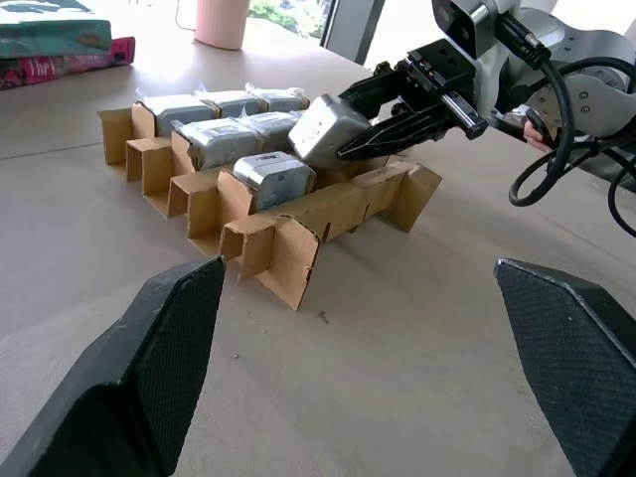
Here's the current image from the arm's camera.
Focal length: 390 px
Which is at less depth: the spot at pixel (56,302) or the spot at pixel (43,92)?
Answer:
spot at pixel (56,302)
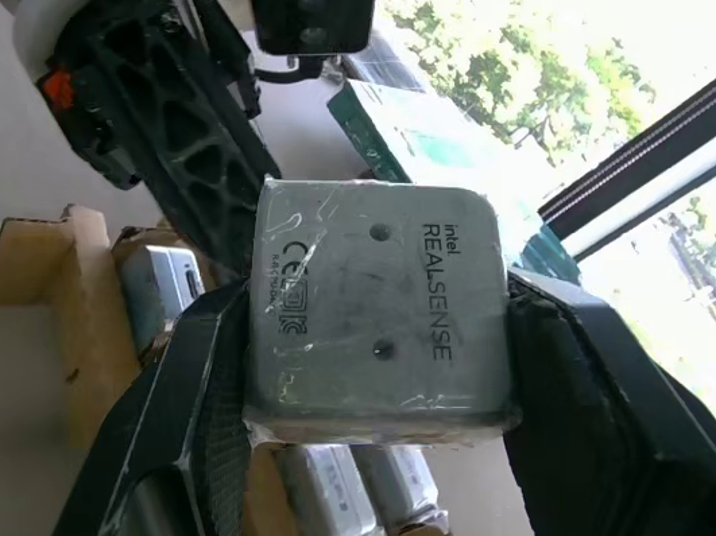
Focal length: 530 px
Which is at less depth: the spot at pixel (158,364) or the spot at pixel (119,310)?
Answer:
spot at pixel (158,364)
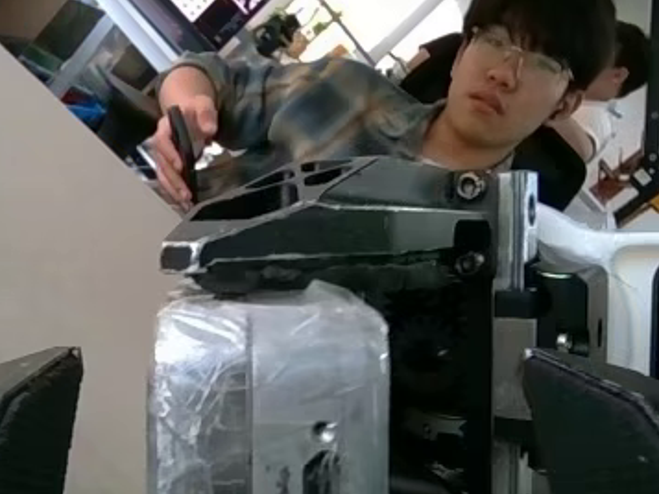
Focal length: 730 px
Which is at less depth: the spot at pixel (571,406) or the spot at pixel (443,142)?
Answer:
spot at pixel (571,406)
